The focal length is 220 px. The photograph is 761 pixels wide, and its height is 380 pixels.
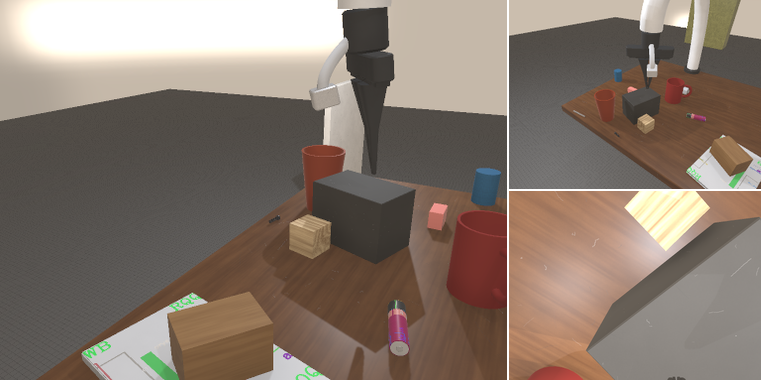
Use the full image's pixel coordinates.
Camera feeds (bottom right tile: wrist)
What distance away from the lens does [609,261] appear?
199mm

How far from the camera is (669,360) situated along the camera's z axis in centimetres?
12.3

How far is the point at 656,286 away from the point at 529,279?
0.130 metres

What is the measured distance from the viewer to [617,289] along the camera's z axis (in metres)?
0.205

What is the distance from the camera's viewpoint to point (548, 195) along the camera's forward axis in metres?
0.191

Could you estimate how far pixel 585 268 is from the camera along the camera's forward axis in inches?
7.98

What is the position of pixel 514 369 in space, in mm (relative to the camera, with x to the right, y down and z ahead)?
(-122, 85, 234)

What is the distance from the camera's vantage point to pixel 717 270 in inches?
4.31

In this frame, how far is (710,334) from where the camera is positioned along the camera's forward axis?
118 millimetres

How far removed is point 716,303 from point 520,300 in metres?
0.180

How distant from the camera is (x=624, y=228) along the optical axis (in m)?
0.192

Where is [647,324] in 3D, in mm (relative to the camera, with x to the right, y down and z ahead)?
(7, 21, 119)

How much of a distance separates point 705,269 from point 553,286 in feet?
0.486

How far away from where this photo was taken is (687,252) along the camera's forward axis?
15.7 cm

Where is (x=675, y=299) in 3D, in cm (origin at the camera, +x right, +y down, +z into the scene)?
(2.1, 0.7, 11.5)
